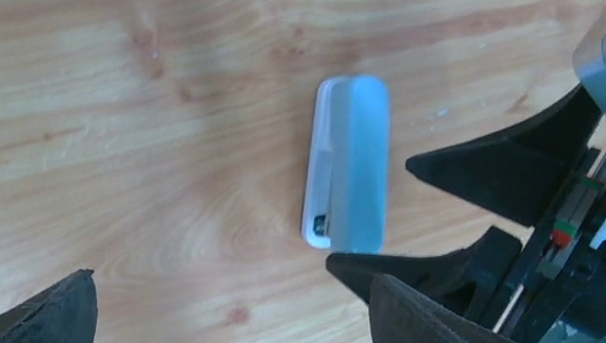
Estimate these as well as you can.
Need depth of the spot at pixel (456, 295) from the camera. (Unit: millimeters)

Roughly 198 mm from the viewpoint.

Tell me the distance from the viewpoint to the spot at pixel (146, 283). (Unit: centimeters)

29.5 cm.

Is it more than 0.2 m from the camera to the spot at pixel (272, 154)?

Yep

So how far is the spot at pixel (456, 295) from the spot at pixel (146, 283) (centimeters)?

Approximately 17.7 cm.

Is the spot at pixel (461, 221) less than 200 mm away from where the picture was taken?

Nope

